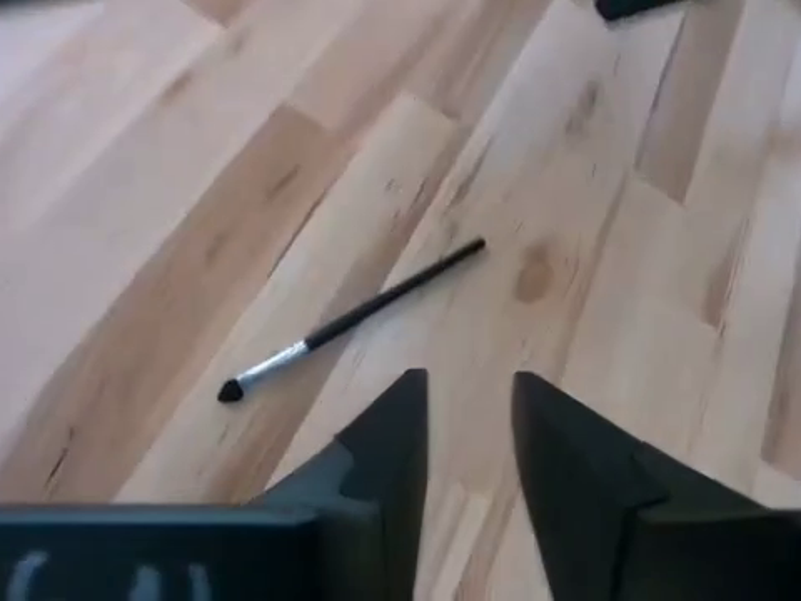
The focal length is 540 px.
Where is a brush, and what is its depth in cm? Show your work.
Location: (352, 318)
Edges: (217, 399), (484, 244)
Apparent span = √((484 - 217)² + (399 - 244)²) = 309 px
Real span ≈ 14.2 cm
Depth = focal length × real span / apparent span = 540 × 14.2 / 309 = 24.8 cm
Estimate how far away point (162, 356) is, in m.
0.21
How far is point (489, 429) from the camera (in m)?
0.25
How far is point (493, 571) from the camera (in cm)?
22.6
